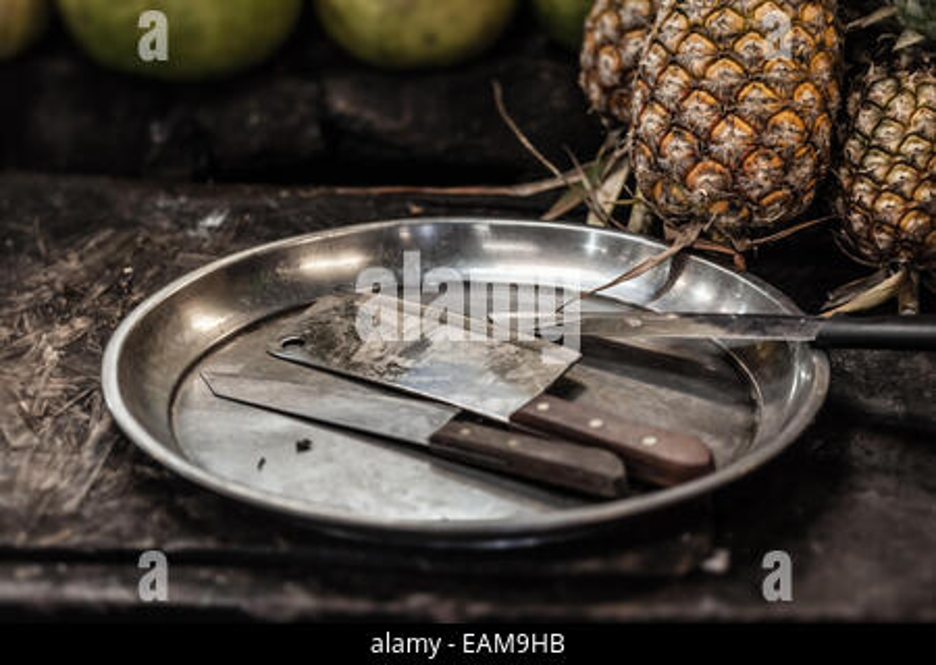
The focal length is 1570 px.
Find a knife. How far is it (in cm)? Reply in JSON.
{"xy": [477, 377], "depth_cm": 88.1}
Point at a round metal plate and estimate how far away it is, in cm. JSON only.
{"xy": [404, 474], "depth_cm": 82.8}
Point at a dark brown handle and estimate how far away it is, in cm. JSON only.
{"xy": [622, 439], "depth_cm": 80.6}
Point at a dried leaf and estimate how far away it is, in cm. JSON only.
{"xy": [872, 296], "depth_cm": 99.8}
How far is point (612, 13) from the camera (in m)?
1.089
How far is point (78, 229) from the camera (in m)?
1.163
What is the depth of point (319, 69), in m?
1.314
